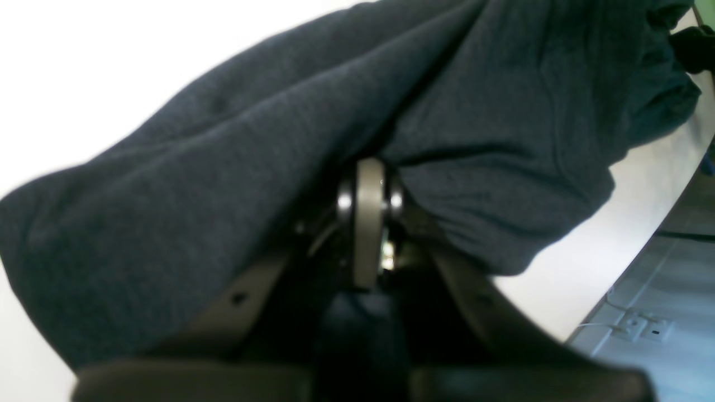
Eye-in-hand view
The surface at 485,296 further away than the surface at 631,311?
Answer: No.
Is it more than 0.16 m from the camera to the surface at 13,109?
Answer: No.
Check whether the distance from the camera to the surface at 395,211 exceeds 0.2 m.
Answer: No.
